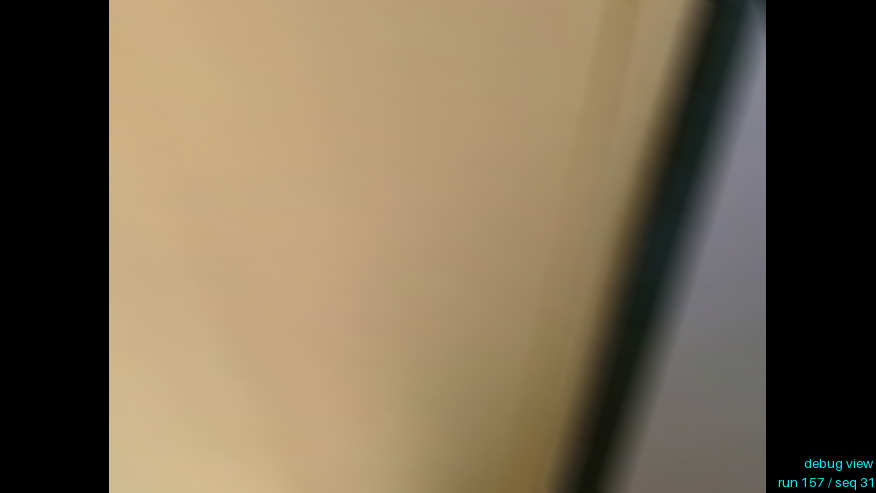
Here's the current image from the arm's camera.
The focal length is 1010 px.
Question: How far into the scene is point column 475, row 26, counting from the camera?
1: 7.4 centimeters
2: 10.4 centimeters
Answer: 1

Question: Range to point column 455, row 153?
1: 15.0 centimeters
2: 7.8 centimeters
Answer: 2

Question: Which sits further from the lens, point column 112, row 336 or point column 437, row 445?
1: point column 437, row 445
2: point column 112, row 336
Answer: 2

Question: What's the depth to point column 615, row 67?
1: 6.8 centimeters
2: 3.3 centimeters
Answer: 1

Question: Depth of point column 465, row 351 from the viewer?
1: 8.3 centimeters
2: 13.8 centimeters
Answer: 1

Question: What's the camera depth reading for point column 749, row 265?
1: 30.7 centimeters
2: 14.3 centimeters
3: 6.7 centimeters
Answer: 3

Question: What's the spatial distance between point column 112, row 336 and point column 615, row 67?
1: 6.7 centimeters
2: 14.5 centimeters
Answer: 1

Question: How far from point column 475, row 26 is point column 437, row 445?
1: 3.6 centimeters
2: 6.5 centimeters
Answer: 1

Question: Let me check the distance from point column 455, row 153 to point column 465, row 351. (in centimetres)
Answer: 1.7 centimeters

